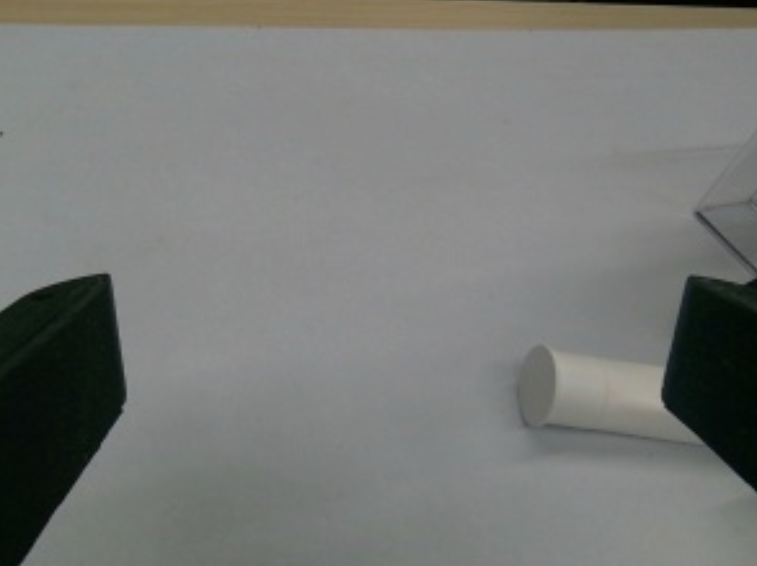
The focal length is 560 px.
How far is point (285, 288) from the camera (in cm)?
22.0
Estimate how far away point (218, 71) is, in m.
0.314
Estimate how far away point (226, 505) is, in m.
0.163
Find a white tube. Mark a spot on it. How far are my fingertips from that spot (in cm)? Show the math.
Where the fingertips would meet: pixel (407, 321), depth ≈ 11.2 cm
White tube: pixel (582, 391), depth ≈ 18.4 cm
Ahead = object depth - fingertip depth = 18.4 - 11.2 = 7.2 cm
Right of the fingertips ≈ 6.5 cm
Down from the fingertips ≈ 2.7 cm
Distance = √(ahead² + right² + down²) = √(7.2² + 6.5² + 2.7²) = 10.1 cm
